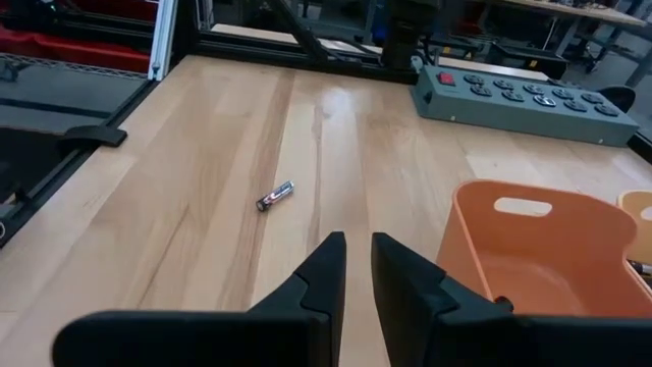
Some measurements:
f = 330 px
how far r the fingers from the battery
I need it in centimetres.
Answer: 21.1
